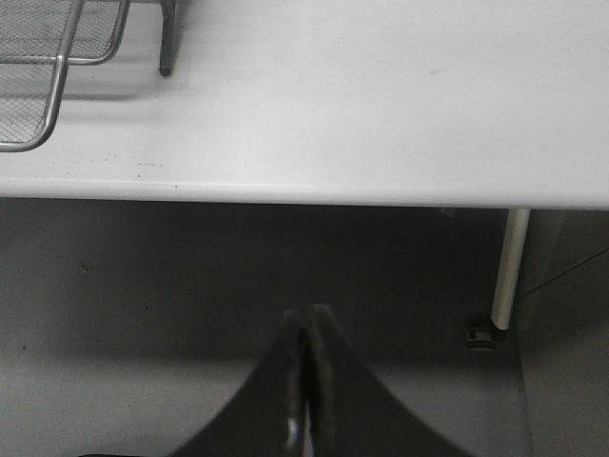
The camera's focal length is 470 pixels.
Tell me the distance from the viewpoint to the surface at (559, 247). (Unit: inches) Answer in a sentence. In camera coordinates, the surface at (559, 247) has a depth of 31.4 inches.
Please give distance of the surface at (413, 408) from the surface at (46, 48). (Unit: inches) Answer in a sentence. The surface at (413, 408) and the surface at (46, 48) are 37.5 inches apart.
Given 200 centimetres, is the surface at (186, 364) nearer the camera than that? Yes.
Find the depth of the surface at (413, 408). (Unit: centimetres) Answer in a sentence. Seen from the camera, the surface at (413, 408) lies at a depth of 102.8 centimetres.
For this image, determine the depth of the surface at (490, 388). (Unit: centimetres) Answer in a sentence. The surface at (490, 388) sits 103.6 centimetres from the camera.
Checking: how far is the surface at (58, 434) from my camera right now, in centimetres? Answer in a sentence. The surface at (58, 434) is at a depth of 101.2 centimetres.
